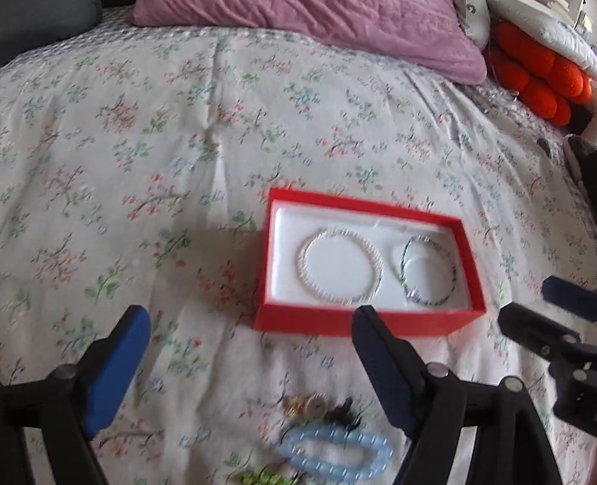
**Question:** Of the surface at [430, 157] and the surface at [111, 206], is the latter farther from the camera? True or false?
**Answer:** False

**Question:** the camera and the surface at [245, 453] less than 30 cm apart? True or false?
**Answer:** True

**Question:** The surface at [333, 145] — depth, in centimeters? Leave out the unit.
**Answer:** 33

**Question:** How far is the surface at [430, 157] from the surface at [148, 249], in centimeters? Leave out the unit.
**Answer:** 36

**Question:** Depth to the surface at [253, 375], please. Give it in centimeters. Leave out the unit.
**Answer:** 19

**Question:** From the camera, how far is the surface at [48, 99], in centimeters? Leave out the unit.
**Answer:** 27

